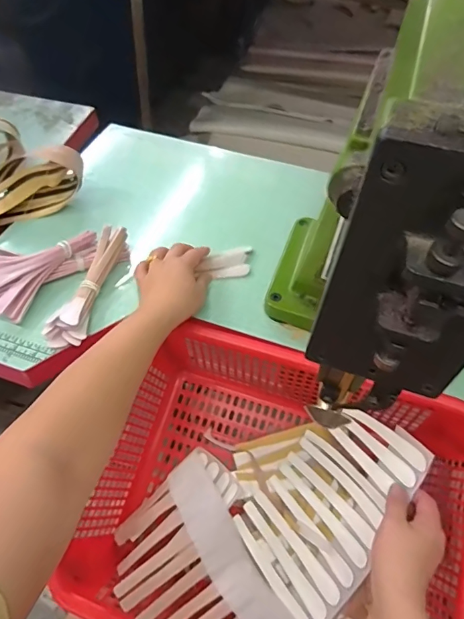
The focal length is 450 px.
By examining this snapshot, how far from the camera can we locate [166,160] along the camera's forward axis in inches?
33.08

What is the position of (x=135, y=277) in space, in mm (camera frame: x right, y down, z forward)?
(-124, -41, 568)

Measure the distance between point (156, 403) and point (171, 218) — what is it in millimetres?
389

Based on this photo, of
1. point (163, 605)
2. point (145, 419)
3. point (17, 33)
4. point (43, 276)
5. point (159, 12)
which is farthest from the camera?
point (159, 12)

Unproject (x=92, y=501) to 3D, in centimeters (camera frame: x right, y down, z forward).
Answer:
(-16.3, 22.4, 52.3)

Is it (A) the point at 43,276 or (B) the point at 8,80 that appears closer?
(A) the point at 43,276

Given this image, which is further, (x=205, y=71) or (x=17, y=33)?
(x=205, y=71)

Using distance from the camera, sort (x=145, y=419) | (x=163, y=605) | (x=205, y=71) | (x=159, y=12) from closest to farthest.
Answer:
(x=163, y=605) → (x=145, y=419) → (x=159, y=12) → (x=205, y=71)

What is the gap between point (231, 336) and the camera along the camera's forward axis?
0.551 metres

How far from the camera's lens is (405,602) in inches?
16.06

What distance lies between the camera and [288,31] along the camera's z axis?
205.2cm

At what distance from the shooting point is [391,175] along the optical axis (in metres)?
0.167

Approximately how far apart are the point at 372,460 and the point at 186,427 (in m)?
0.245

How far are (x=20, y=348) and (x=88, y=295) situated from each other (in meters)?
0.098

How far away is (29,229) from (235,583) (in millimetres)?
540

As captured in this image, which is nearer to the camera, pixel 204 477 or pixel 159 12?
pixel 204 477

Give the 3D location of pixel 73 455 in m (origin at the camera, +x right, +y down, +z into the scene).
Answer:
(-0.119, 0.109, 0.335)

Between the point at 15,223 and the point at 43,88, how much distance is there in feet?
3.128

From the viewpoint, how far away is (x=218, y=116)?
65.26 inches

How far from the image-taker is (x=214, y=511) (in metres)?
0.542

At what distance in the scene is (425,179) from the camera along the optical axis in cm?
16.4

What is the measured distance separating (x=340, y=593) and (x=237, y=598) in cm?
11.4

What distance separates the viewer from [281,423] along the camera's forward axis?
2.017 feet
